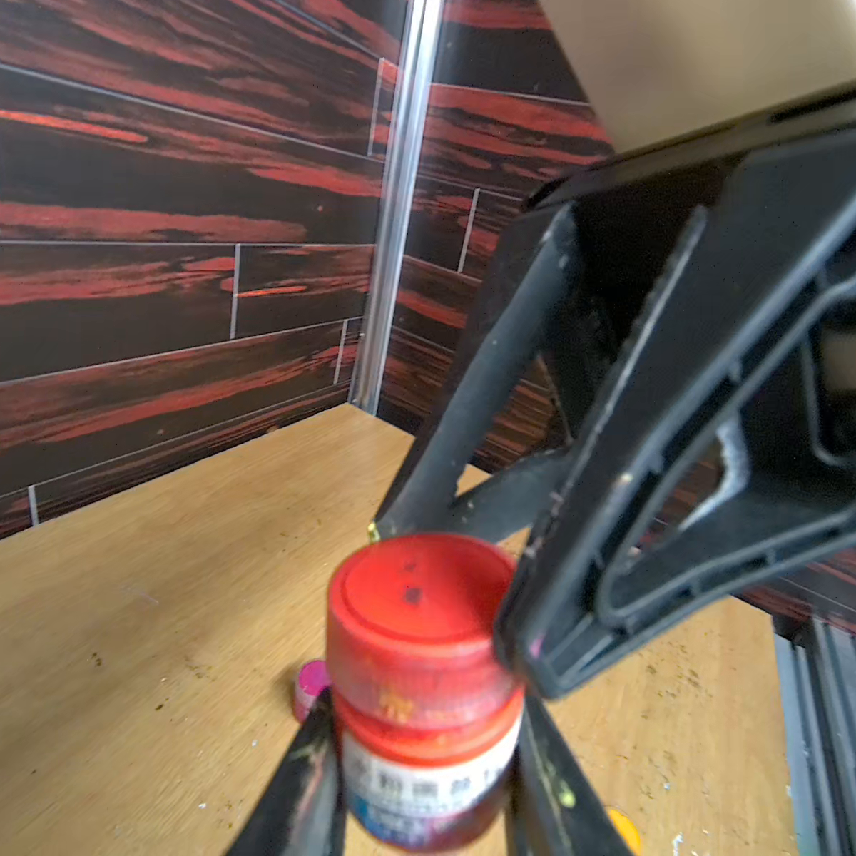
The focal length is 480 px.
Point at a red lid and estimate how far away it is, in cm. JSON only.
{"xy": [416, 593], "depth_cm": 7.4}
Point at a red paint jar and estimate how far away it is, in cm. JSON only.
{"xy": [426, 697], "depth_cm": 6.5}
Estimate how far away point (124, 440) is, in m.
0.530
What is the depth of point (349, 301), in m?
0.768
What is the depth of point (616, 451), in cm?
7.3
